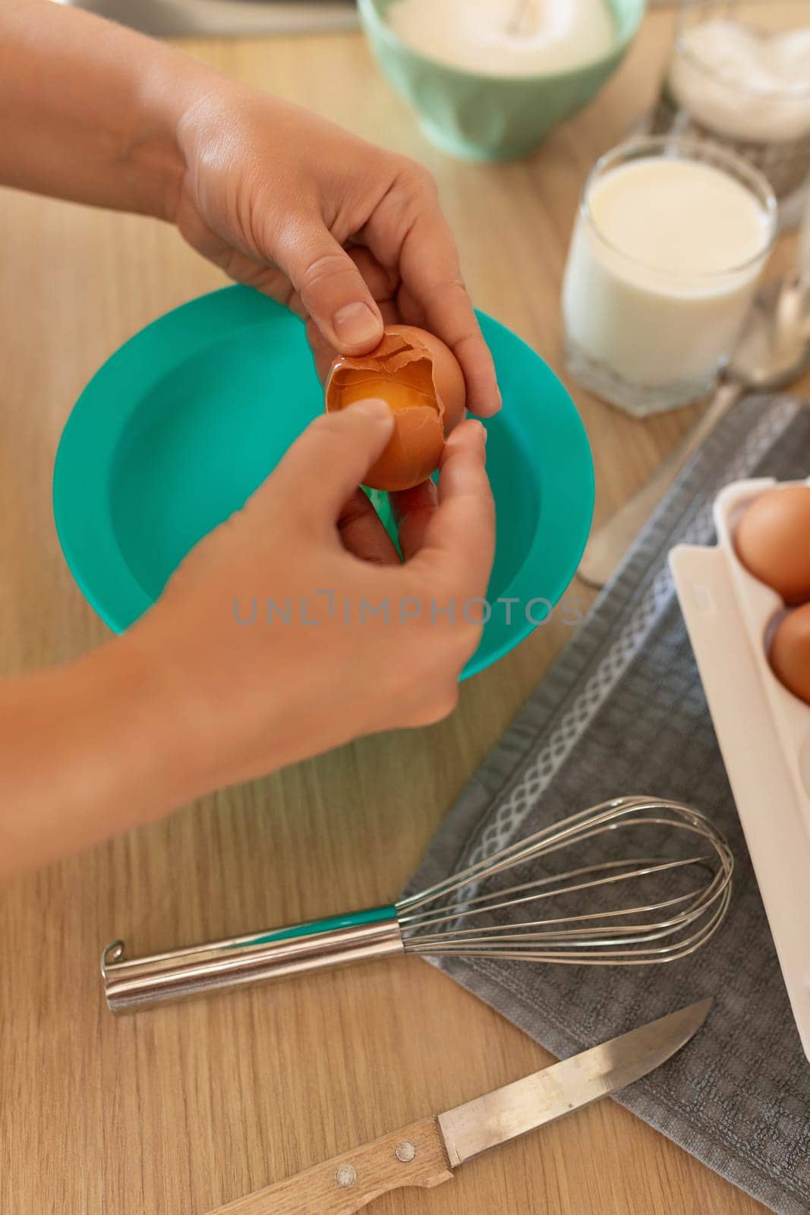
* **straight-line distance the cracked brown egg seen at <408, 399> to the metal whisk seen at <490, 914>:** 169 millimetres.
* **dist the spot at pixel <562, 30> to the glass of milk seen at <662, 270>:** 168 millimetres.
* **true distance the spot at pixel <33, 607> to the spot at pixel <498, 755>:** 179 millimetres.
